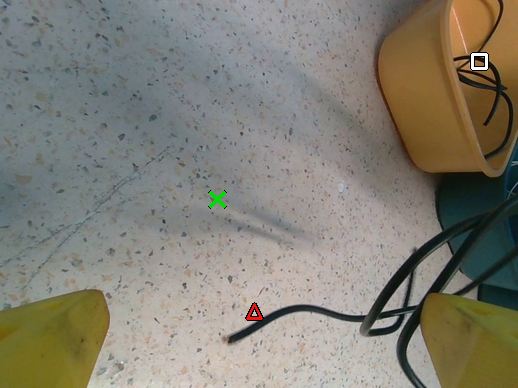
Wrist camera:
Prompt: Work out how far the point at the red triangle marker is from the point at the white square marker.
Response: 431 millimetres

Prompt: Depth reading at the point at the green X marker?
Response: 177 millimetres

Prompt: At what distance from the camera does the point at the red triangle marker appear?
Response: 188 millimetres

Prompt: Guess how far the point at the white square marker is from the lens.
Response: 401 millimetres

